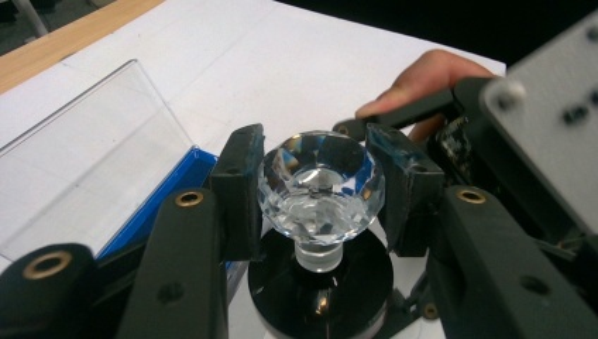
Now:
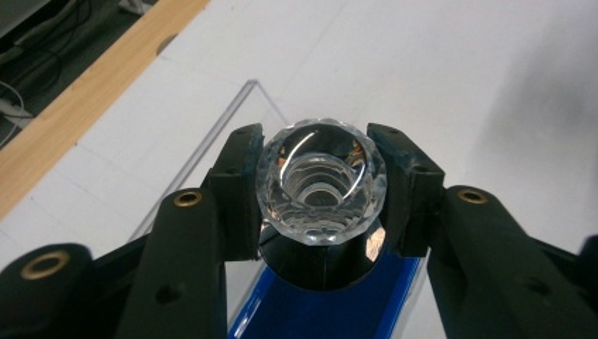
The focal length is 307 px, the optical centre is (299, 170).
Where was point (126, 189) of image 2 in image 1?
[1, 166]
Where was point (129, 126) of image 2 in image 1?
[16, 114]
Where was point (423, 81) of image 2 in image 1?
[287, 96]
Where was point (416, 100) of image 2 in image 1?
[280, 108]
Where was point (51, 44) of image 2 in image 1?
out of view
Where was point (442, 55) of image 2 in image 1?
[302, 82]
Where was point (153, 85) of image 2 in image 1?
[49, 84]
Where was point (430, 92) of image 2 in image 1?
[291, 104]
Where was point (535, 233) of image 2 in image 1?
hidden
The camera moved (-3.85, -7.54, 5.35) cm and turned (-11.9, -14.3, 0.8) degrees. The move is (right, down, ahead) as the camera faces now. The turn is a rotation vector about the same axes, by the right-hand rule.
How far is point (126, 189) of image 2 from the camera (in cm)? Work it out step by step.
Match in image 1: (1, 166)
Lens distortion: small
Corrected for the turn = (1, 166) rotated by (11.9, 14.3, -0.8) degrees = (118, 110)
Disparity in y = 110 - 189 = -79 px
Pixels from centre = 110 - 170 = -60 px
Depth = (focal length * move down - pixels from centre * move ahead) / disparity = (307 * (-7.54) - (-60) * 5.35) / (-79) = (-2314.78 - (-321)) / (-79) = -1993.78 / (-79) = 25.2 cm
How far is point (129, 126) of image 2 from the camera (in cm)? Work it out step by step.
Match in image 1: (16, 114)
Lens distortion: small
Corrected for the turn = (16, 114) rotated by (11.9, 14.3, -0.8) degrees = (122, 63)
Disparity in y = 63 - 126 = -63 px
Pixels from centre = 63 - 170 = -107 px
Depth = (focal length * move down - pixels from centre * move ahead) / disparity = (307 * (-7.54) - (-107) * 5.35) / (-63) = (-2314.78 - (-572.45)) / (-63) = -1742.33 / (-63) = 27.7 cm
